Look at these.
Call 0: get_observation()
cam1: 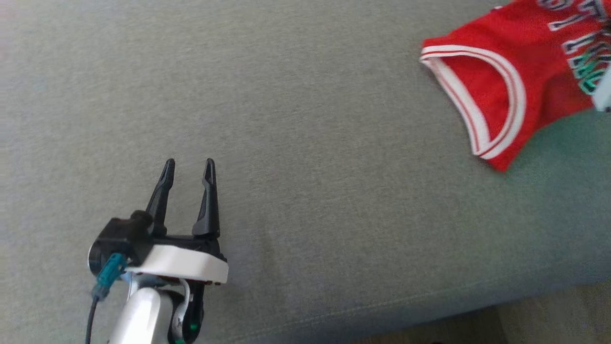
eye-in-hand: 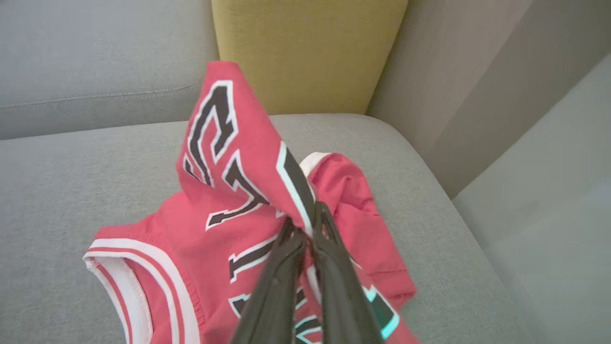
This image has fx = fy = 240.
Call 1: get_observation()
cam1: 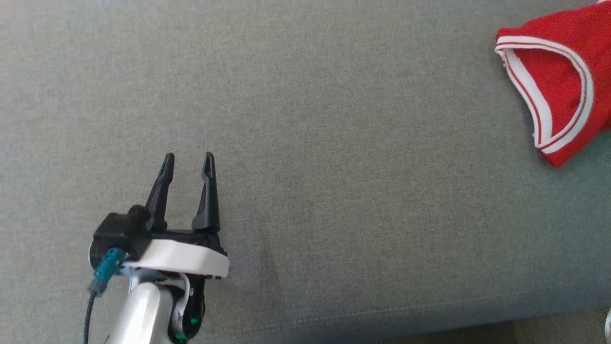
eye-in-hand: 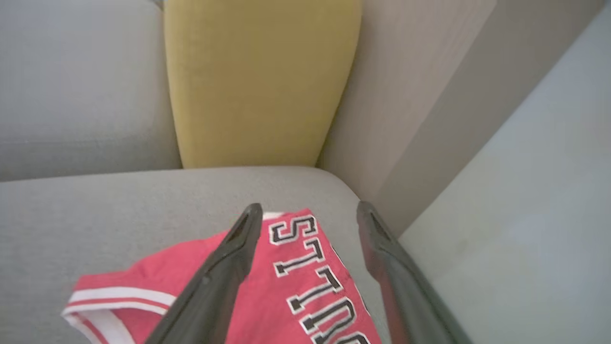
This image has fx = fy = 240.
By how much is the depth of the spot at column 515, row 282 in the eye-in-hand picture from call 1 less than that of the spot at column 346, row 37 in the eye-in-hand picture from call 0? 6.8 cm
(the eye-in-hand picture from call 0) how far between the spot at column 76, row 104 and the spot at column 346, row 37 48.3 cm
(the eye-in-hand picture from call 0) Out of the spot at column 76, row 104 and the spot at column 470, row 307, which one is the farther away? the spot at column 76, row 104
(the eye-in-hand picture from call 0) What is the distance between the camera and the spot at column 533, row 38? 25.7 cm
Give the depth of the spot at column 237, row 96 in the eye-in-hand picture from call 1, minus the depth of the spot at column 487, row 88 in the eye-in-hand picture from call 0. 7.4 cm
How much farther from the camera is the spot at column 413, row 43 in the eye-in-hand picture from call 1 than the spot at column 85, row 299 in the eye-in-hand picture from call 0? 15.0 cm
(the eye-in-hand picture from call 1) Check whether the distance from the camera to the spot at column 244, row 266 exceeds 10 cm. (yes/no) no
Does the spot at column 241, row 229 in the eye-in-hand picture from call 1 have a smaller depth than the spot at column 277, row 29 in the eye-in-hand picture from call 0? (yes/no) yes
